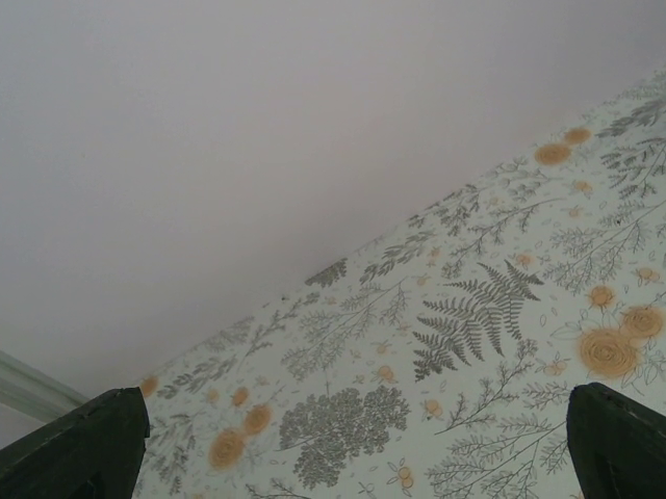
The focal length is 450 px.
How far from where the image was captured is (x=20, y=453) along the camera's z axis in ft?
0.218

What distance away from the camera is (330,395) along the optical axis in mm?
445

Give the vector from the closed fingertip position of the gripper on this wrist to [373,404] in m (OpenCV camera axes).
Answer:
(0.033, 0.111, 0.325)

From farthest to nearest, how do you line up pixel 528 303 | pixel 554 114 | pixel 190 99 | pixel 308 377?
pixel 554 114, pixel 308 377, pixel 528 303, pixel 190 99

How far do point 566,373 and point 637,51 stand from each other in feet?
1.378

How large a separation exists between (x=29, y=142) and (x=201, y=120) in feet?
0.453

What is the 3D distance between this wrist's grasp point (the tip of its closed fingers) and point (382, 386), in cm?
35.0

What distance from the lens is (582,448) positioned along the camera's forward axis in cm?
8.7

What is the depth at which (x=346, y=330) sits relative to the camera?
0.489m

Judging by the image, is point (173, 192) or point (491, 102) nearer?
point (173, 192)

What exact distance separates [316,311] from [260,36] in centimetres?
29.3

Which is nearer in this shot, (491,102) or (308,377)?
(308,377)

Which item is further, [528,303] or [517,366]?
[528,303]

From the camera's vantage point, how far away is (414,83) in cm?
45.8

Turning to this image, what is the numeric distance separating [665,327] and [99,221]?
508 mm

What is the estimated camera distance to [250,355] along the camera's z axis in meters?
0.523

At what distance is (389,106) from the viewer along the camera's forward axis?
1.524ft

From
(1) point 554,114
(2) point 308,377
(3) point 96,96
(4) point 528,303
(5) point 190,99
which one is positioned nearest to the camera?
(3) point 96,96

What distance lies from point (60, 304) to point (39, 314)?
0.077 ft

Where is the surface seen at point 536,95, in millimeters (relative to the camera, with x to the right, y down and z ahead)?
(239, -181, 519)

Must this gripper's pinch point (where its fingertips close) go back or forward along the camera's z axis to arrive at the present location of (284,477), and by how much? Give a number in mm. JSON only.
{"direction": "forward", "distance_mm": 314}

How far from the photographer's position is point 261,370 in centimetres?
50.1

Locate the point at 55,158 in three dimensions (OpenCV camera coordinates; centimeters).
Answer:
(-23.5, -7.7, 38.5)

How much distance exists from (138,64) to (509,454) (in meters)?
0.428

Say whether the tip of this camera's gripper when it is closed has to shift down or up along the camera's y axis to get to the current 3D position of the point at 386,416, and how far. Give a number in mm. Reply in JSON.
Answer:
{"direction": "down", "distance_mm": 118}

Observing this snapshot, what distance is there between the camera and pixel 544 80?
511 millimetres

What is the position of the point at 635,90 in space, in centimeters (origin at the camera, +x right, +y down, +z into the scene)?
(37.9, -19.9, 54.8)
